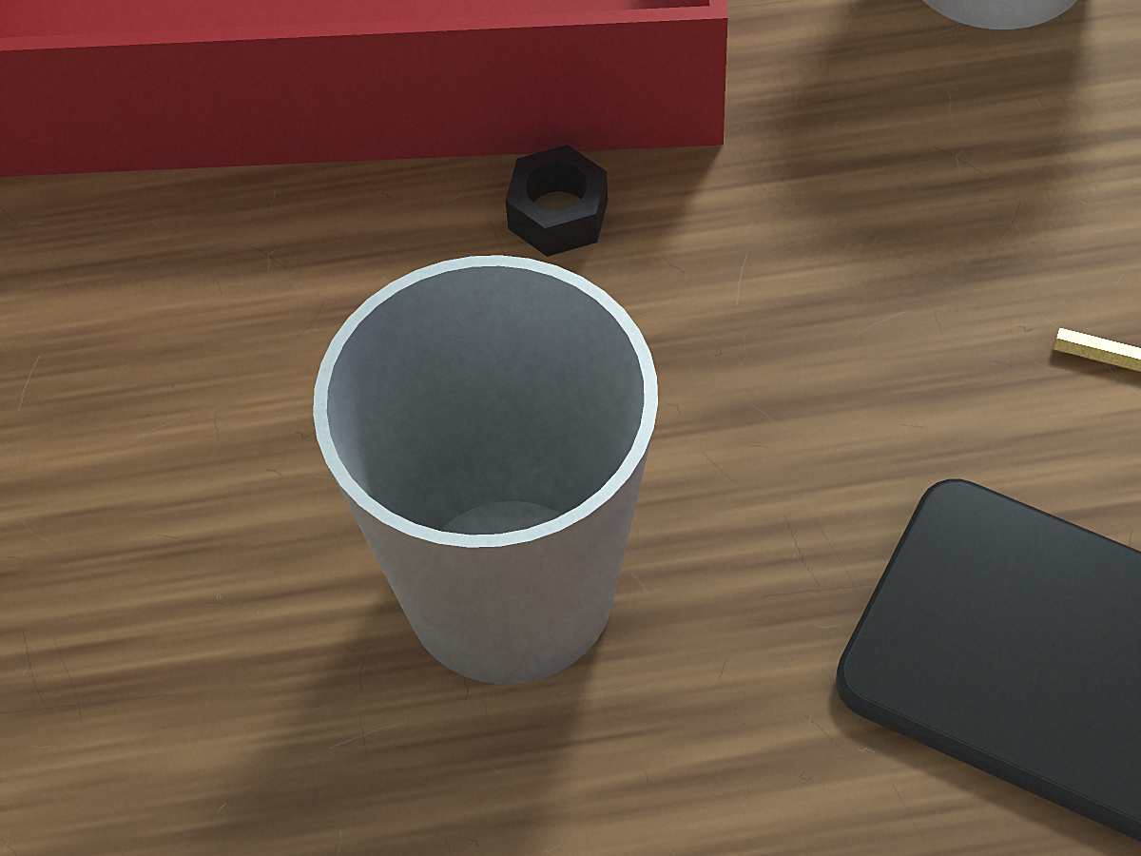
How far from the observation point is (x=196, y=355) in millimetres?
616

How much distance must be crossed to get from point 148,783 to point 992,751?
204mm

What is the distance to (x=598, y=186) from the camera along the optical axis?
0.624 meters

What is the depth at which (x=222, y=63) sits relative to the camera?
612 mm

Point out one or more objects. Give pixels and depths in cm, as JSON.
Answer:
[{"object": "cup", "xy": [492, 450], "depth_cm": 56.7}]

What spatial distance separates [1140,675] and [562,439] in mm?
152

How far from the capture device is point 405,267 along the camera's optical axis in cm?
62.9

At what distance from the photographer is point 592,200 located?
62.2cm

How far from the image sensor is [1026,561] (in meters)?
0.565

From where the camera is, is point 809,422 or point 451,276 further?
point 809,422

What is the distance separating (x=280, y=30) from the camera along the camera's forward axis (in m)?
0.605

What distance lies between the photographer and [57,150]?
642 millimetres

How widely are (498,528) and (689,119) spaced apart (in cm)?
13.7

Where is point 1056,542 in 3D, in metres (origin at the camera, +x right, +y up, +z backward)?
(0.122, -0.029, -0.567)

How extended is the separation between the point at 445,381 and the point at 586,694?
8.6cm

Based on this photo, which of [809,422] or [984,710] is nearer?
[984,710]

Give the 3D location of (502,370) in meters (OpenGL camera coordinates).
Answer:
(-0.016, 0.014, -0.543)

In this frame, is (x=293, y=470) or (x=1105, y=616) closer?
(x=1105, y=616)
